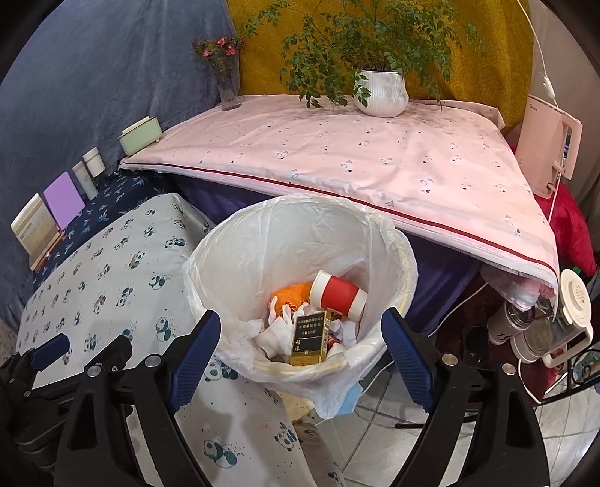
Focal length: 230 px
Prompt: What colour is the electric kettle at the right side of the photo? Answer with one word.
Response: Pink

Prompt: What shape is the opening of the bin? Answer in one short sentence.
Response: The opening of the bin is round.

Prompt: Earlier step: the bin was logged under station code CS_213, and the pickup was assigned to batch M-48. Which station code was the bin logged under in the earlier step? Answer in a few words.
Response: Station code CS_213

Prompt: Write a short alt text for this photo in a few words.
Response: Gripper above a lined bin holding rubbish

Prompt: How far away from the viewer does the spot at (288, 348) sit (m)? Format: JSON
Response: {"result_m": 0.349}

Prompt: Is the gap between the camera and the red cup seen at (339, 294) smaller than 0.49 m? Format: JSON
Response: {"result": true}

